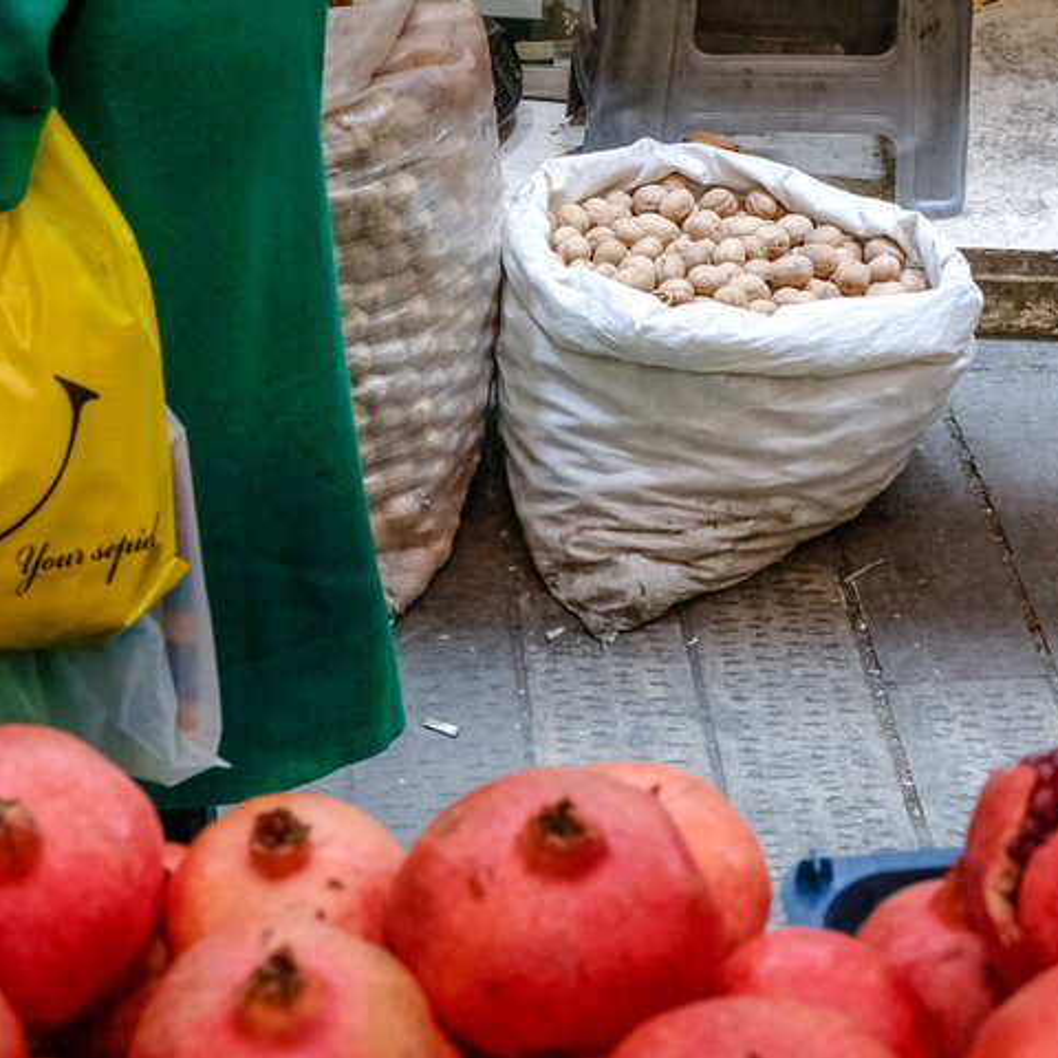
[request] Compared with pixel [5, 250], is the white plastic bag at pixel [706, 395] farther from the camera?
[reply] Yes.
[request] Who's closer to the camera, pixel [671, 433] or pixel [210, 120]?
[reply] Pixel [210, 120].
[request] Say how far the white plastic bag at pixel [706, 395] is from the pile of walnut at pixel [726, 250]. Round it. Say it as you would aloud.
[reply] Twenty centimetres.
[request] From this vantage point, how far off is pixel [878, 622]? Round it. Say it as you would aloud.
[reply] Two hundred eighty-five centimetres.
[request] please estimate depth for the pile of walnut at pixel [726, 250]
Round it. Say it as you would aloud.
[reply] Two hundred eighty-four centimetres.
